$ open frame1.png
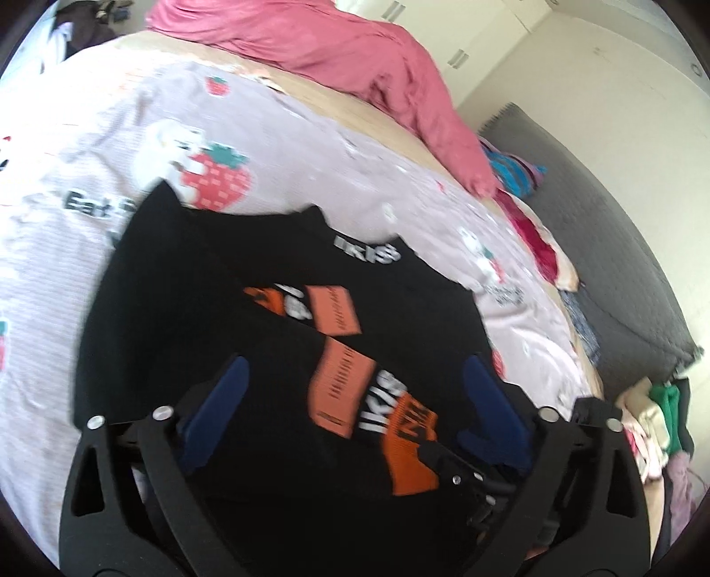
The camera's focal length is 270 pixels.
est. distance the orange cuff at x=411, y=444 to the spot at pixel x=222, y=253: 21.7 cm
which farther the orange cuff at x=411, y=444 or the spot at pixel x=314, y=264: the spot at pixel x=314, y=264
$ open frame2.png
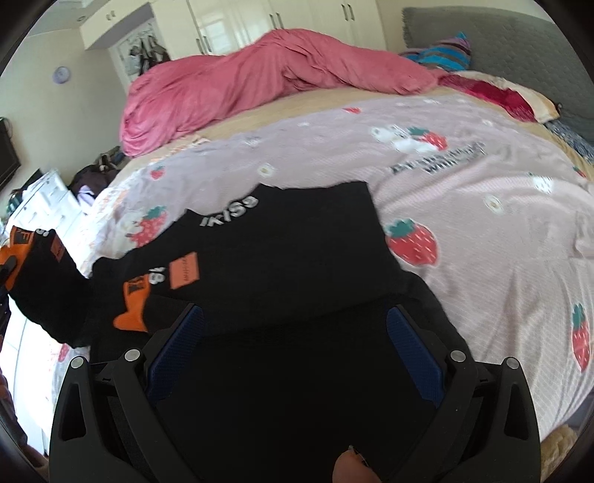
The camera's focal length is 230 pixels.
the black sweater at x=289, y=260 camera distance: 23.7 cm
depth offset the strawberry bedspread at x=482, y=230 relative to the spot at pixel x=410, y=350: 12.3 cm
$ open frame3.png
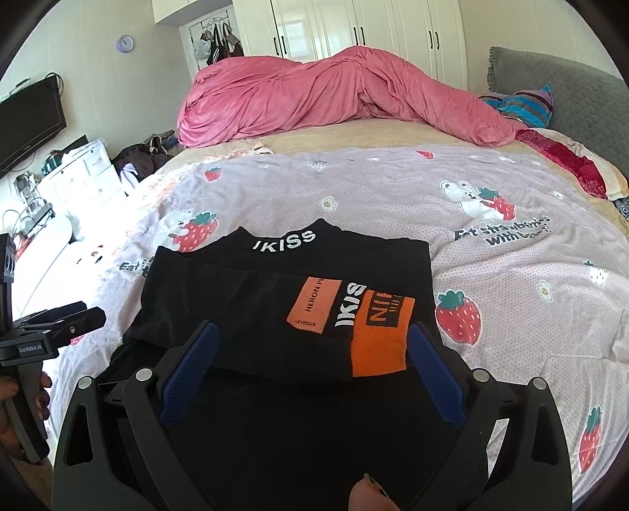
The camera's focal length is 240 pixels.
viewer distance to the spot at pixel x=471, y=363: 18.0 cm
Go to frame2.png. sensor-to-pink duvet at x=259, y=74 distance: 85.7 cm
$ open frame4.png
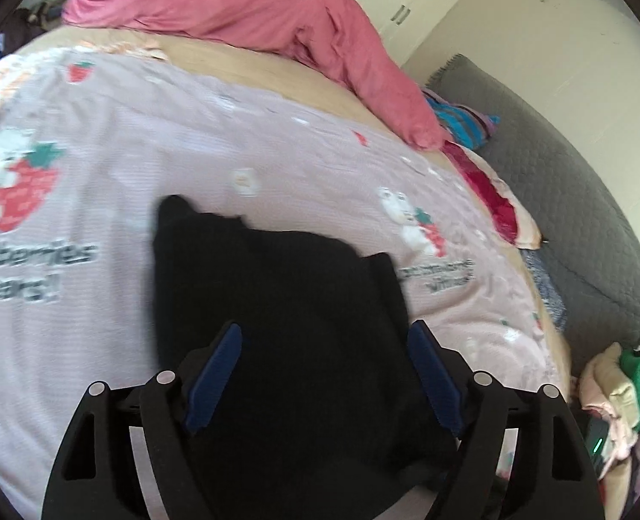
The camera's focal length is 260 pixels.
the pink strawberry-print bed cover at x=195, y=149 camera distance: 26.1 cm
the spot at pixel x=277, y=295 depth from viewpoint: 17.9 cm
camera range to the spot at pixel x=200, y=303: 15.2 cm
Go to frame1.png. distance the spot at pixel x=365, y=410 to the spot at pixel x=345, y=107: 87.5 cm
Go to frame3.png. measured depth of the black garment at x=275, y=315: 24.9 cm
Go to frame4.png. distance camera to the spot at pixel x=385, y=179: 46.3 cm
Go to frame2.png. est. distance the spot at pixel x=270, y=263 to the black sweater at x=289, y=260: 2.1 cm
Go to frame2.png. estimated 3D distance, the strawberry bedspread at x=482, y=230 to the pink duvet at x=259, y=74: 110.0 cm
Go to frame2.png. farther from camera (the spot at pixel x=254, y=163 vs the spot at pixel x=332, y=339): the spot at pixel x=254, y=163
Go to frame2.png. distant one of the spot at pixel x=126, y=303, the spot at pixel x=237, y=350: the spot at pixel x=126, y=303
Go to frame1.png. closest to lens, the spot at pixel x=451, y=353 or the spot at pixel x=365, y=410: the spot at pixel x=365, y=410
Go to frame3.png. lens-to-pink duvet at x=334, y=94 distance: 91.3 cm
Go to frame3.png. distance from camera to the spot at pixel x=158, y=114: 189.6 cm
